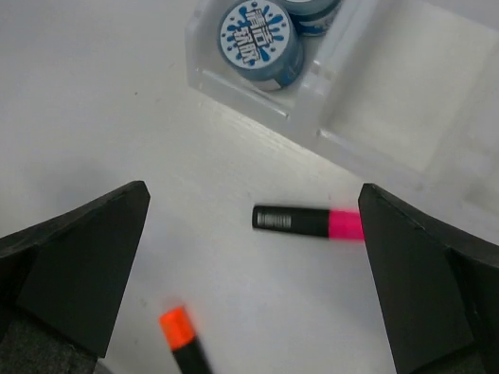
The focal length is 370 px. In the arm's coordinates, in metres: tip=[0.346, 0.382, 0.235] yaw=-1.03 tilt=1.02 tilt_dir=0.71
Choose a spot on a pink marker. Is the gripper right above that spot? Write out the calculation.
Pink marker: pixel (310, 222)
Where the gripper would land: (318, 192)
Gap right in the picture ≈ -0.006 m
Gap up in the picture ≈ -0.027 m
Picture right, in the arm's axes = (cos(yaw), sin(yaw)) = (cos(-1.03), sin(-1.03)) = (0.515, -0.857)
Picture up, in the arm's axes = (-sin(yaw), cos(yaw)) = (0.857, 0.515)
Move = gap right * picture right + gap up * picture up = -0.006 * (0.515, -0.857) + (-0.027) * (0.857, 0.515) = (-0.026, -0.009) m
Goal = tip + move = (0.346, 0.382) + (-0.026, -0.009) = (0.320, 0.373) m
Distance to move = sqrt((-0.026)^2 + (-0.009)^2) = 0.028 m
Lined up (within 0.02 m)? 0.028 >= 0.02, so no
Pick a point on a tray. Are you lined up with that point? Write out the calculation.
Tray: pixel (368, 9)
Where the gripper would land: (318, 192)
Gap right in the picture ≈ 0.049 m
Gap up in the picture ≈ 0.134 m
Picture right, in the arm's axes = (cos(yaw), sin(yaw)) = (cos(-1.03), sin(-1.03)) = (0.515, -0.857)
Picture up, in the arm's axes = (-sin(yaw), cos(yaw)) = (0.857, 0.515)
Move = gap right * picture right + gap up * picture up = 0.049 * (0.515, -0.857) + 0.134 * (0.857, 0.515) = (0.140, 0.027) m
Goal = tip + move = (0.346, 0.382) + (0.140, 0.027) = (0.486, 0.409) m
Distance to move = sqrt(0.140^2 + 0.027^2) = 0.143 m
Lined up (within 0.02 m)? 0.143 >= 0.02, so no
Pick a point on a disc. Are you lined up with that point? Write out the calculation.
Disc: pixel (258, 34)
Where the gripper would land: (318, 192)
Gap right in the picture ≈ -0.037 m
Gap up in the picture ≈ 0.125 m
Picture right, in the arm's axes = (cos(yaw), sin(yaw)) = (cos(-1.03), sin(-1.03)) = (0.515, -0.857)
Picture up, in the arm's axes = (-sin(yaw), cos(yaw)) = (0.857, 0.515)
Move = gap right * picture right + gap up * picture up = -0.037 * (0.515, -0.857) + 0.125 * (0.857, 0.515) = (0.088, 0.096) m
Goal = tip + move = (0.346, 0.382) + (0.088, 0.096) = (0.434, 0.478) m
Distance to move = sqrt(0.088^2 + 0.096^2) = 0.130 m
Lined up (within 0.02 m)? 0.130 >= 0.02, so no
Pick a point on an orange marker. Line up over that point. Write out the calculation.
Orange marker: pixel (180, 336)
Where the gripper would land: (318, 192)
Gap right in the picture ≈ -0.132 m
Gap up in the picture ≈ -0.139 m
Picture right, in the arm's axes = (cos(yaw), sin(yaw)) = (cos(-1.03), sin(-1.03)) = (0.515, -0.857)
Picture up, in the arm's axes = (-sin(yaw), cos(yaw)) = (0.857, 0.515)
Move = gap right * picture right + gap up * picture up = -0.132 * (0.515, -0.857) + (-0.139) * (0.857, 0.515) = (-0.187, 0.042) m
Goal = tip + move = (0.346, 0.382) + (-0.187, 0.042) = (0.159, 0.424) m
Distance to move = sqrt((-0.187)^2 + 0.042^2) = 0.192 m
Lined up before moving (within 0.02 m)? 0.192 >= 0.02, so no
